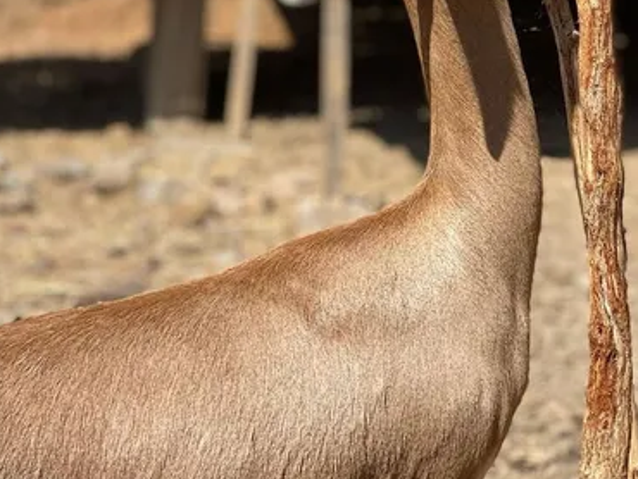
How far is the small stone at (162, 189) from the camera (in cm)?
927.3
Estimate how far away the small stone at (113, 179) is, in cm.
960.9
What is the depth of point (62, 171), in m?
10.027
